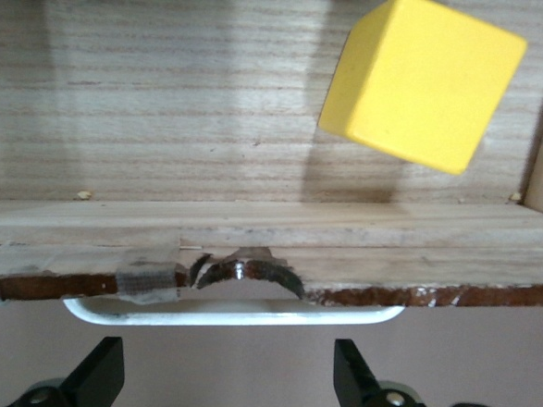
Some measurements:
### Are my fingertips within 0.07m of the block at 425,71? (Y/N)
N.

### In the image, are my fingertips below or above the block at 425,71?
Below.

